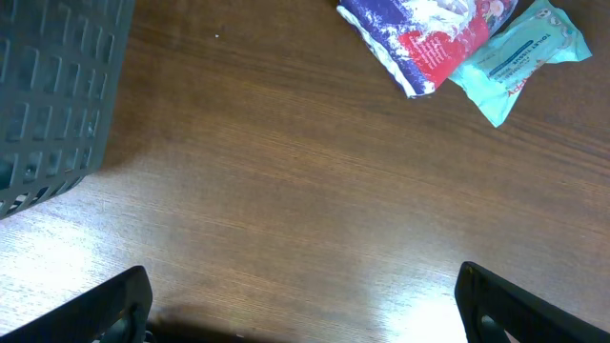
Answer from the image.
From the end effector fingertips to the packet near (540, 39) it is 37.0 centimetres.
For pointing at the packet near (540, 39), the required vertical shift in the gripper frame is up.
